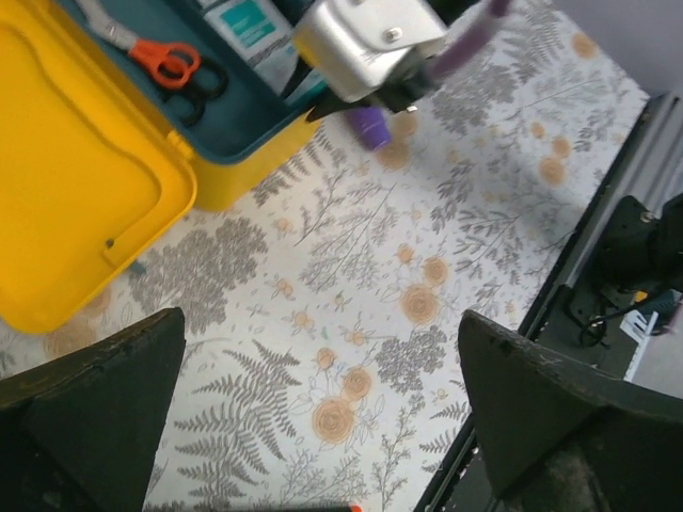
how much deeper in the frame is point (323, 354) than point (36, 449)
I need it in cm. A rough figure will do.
around 36 cm
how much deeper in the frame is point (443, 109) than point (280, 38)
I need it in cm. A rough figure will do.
around 19 cm
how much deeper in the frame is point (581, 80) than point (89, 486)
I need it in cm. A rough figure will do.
around 55 cm
